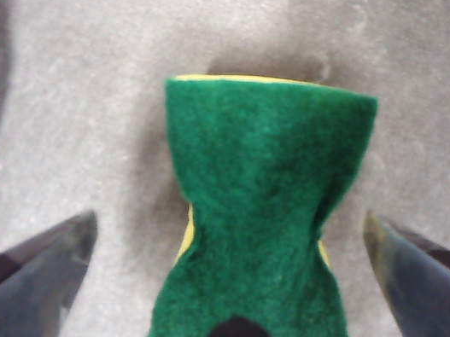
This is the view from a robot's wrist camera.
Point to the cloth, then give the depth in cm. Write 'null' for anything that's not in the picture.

(264, 196), 12 centimetres

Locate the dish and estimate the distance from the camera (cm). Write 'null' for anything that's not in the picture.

null

